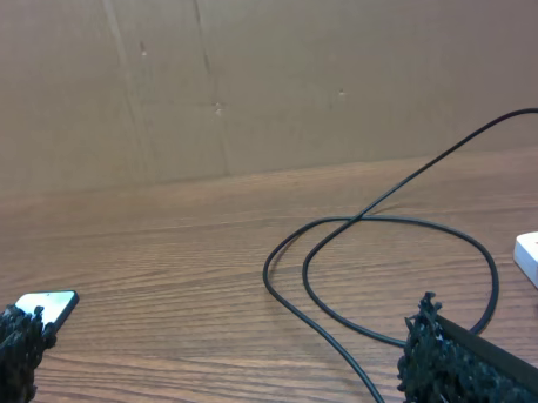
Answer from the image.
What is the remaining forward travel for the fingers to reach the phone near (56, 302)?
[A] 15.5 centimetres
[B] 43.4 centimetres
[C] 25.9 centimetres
[C]
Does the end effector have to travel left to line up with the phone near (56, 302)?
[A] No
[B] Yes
[B]
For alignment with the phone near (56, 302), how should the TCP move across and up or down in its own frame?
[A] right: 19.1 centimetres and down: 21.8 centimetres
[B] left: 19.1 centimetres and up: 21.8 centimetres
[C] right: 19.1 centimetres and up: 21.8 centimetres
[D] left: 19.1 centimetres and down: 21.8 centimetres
[D]
